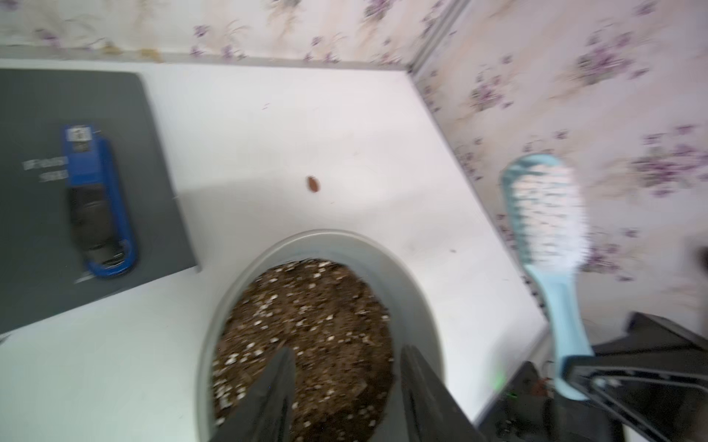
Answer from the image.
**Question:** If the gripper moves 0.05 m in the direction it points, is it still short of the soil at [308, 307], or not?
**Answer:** yes

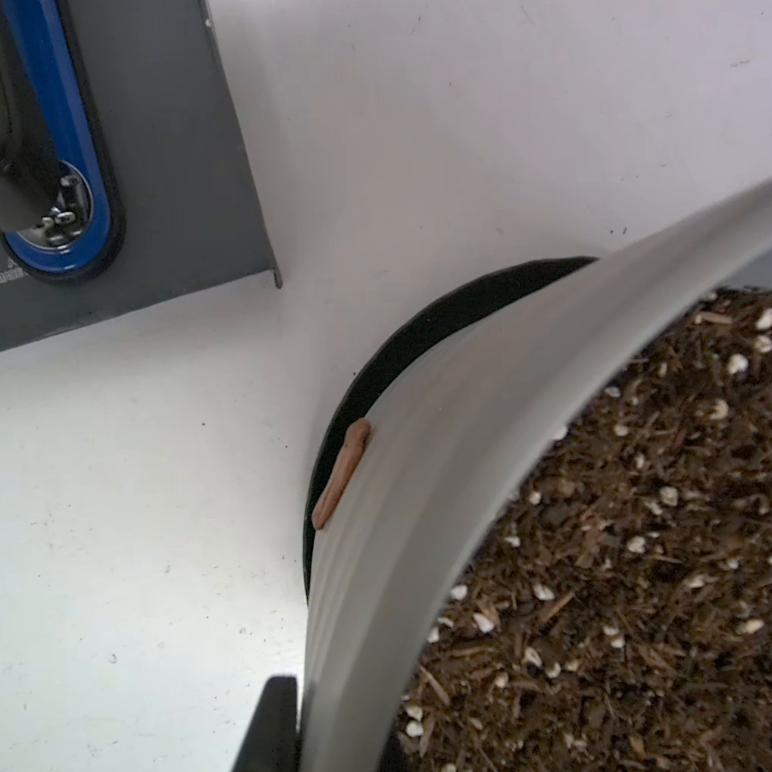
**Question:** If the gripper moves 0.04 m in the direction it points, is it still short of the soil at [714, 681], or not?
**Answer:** no

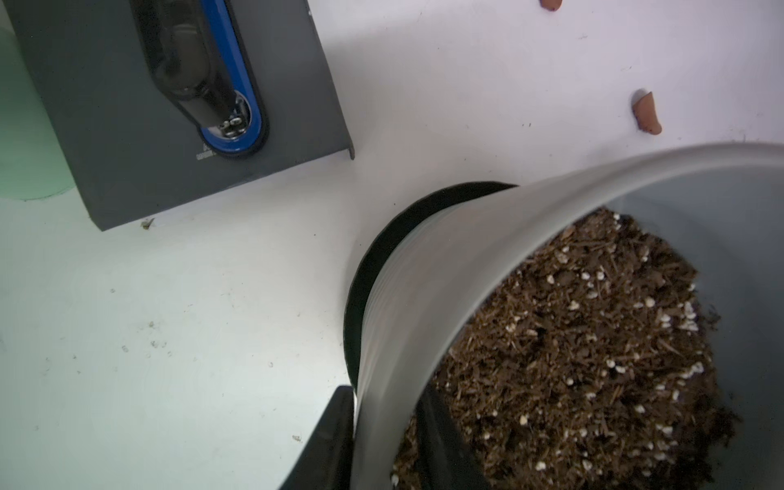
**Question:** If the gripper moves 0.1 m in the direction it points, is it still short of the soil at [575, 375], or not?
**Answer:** no

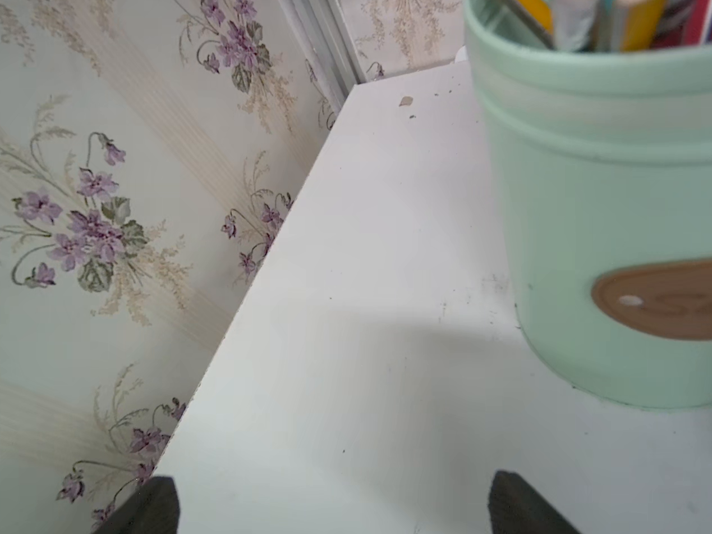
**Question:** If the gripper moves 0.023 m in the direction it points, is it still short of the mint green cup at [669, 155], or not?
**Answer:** no

